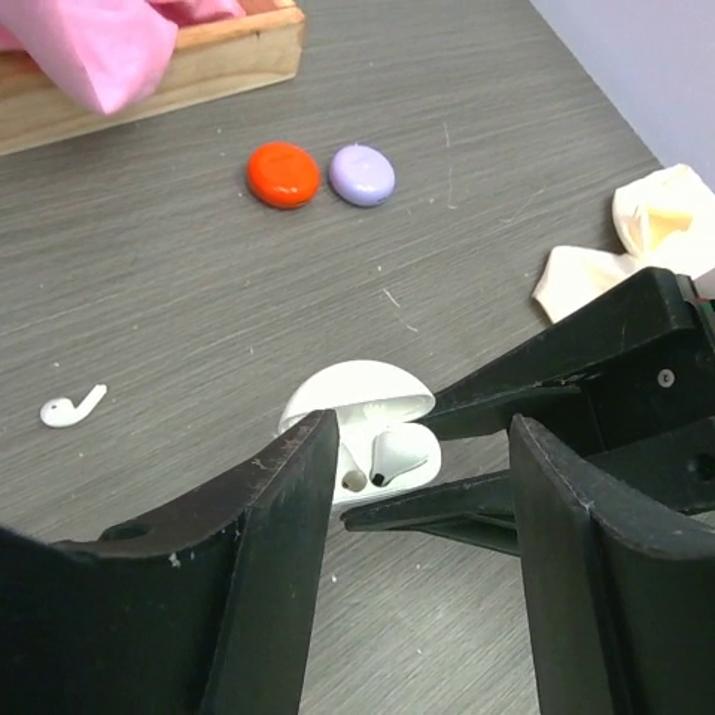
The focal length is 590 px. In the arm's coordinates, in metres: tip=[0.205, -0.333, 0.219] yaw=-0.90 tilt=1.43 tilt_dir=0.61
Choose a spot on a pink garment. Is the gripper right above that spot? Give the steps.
Pink garment: pixel (106, 51)
Spot straight below the gripper: (387, 460)
Error right in the picture ≈ -0.143 m
Error up in the picture ≈ 0.243 m
Picture right, in the arm's axes = (cos(yaw), sin(yaw)) = (cos(-0.90), sin(-0.90)) = (0.622, -0.783)
Picture up, in the arm's axes = (-sin(yaw), cos(yaw)) = (0.783, 0.622)
Move = error right × picture right + error up × picture up = -0.143 × (0.622, -0.783) + 0.243 × (0.783, 0.622) = (0.101, 0.263) m
Goal = tip + move = (0.205, -0.333) + (0.101, 0.263) = (0.306, -0.070) m
Distance to move = √(0.101² + 0.263²) = 0.282 m
Lined up (within 0.02 m)? 0.282 ≥ 0.02, so no
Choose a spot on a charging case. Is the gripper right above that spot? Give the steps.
Charging case: pixel (374, 395)
Spot straight below the gripper: (387, 460)
Error right in the picture ≈ -0.007 m
Error up in the picture ≈ 0.016 m
Picture right, in the arm's axes = (cos(yaw), sin(yaw)) = (cos(-0.90), sin(-0.90)) = (0.622, -0.783)
Picture up, in the arm's axes = (-sin(yaw), cos(yaw)) = (0.783, 0.622)
Move = error right × picture right + error up × picture up = -0.007 × (0.622, -0.783) + 0.016 × (0.783, 0.622) = (0.008, 0.015) m
Goal = tip + move = (0.205, -0.333) + (0.008, 0.015) = (0.213, -0.318) m
Distance to move = √(0.008² + 0.015²) = 0.017 m
Lined up (within 0.02 m)? 0.017 < 0.02, so yes
